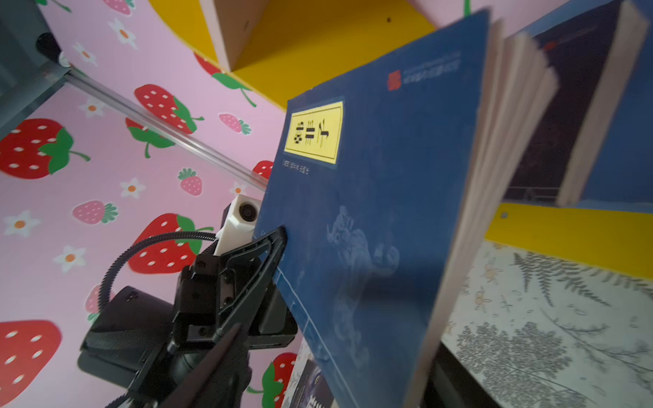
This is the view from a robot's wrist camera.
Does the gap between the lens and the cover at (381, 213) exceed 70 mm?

yes

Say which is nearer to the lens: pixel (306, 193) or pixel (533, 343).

Pixel (306, 193) is closest.

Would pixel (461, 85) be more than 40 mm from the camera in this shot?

yes

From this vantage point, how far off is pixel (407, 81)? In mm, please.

Close to 95 mm.

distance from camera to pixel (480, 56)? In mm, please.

Roughly 69 mm.

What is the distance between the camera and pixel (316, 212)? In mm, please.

148 mm, roughly.

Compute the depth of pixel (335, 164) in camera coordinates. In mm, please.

The camera is 138 mm from pixel (335, 164).

